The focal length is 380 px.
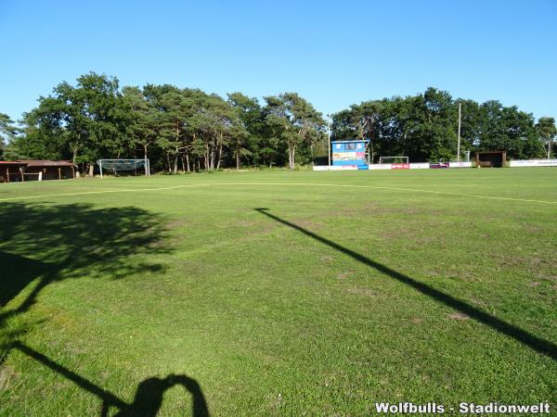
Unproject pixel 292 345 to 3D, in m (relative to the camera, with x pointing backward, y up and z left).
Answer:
(-3.32, -1.21, -0.13)

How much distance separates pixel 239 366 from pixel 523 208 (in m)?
11.0

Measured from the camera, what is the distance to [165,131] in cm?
6375

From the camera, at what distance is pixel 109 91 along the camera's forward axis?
6481 centimetres

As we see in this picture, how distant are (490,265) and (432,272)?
3.22 ft

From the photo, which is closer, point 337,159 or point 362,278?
point 362,278

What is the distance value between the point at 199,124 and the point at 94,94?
57.5ft

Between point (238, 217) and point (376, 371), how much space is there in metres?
8.57

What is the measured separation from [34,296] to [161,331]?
2.19 metres

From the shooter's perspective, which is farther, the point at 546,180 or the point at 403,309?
the point at 546,180

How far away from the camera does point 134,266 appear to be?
612 cm

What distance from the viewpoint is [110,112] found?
60.6 metres

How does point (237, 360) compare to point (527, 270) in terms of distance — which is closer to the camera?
point (237, 360)

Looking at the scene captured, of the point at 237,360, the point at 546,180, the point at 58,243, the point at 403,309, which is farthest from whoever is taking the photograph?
the point at 546,180

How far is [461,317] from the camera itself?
12.4 ft

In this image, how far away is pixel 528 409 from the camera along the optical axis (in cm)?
245

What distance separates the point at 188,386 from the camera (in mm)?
2797

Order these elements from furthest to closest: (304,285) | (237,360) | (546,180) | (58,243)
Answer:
(546,180) > (58,243) > (304,285) > (237,360)

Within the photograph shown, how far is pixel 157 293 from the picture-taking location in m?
4.79

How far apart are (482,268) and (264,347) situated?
372 centimetres

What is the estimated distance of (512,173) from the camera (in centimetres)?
3431

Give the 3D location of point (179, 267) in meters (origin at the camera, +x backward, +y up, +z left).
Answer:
(-6.01, -0.94, 1.58)

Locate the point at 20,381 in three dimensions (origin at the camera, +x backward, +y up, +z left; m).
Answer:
(-2.96, -1.36, 2.03)
